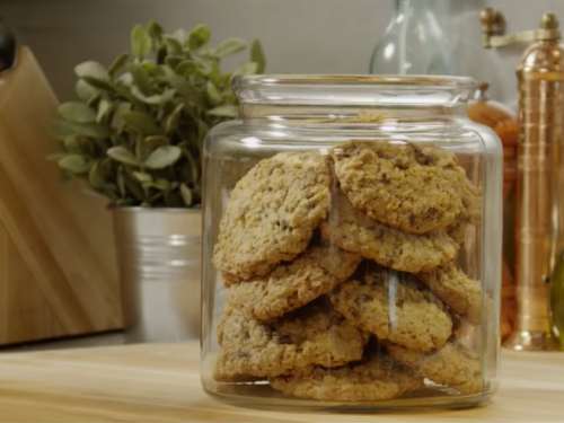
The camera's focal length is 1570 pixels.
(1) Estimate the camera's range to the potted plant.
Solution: Depth: 120.5cm.
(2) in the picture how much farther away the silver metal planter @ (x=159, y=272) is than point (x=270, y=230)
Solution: 39.5cm, approximately.
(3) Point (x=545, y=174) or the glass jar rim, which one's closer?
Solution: The glass jar rim is the nearer one.
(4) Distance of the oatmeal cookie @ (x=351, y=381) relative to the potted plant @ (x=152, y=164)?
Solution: They're about 40.8cm apart.
